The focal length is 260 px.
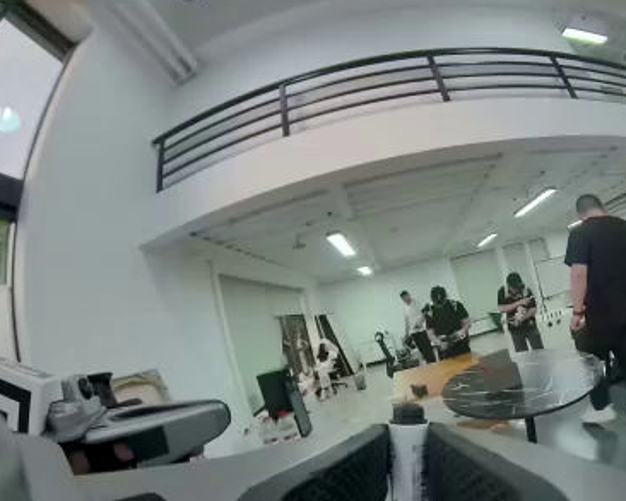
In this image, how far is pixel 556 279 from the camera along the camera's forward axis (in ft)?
14.516

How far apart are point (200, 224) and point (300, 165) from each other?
117.9 centimetres

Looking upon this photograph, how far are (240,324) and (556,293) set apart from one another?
23.337 feet

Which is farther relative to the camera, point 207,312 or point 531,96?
point 207,312

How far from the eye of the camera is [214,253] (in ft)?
13.062

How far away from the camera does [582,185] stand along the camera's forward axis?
3126mm

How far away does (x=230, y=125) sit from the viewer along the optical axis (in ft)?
9.561

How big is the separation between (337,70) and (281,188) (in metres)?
1.499

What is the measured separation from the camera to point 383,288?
19.624 ft

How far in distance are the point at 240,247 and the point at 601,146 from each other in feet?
16.763

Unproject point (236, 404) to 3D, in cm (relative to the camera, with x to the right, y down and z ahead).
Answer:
(-115.0, 200.7, 326.9)

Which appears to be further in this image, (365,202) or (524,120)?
(365,202)

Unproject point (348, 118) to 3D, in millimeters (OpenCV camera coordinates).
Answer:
(286, -1329, 2534)

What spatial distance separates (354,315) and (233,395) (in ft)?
11.518

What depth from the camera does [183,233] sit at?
9.178 feet

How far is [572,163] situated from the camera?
2512mm

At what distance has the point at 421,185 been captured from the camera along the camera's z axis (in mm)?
3075

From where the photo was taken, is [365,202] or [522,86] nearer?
[522,86]

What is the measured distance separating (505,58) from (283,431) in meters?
5.472

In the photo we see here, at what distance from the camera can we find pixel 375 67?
100.94 inches

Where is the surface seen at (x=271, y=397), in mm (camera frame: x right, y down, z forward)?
(-711, 2059, 3488)
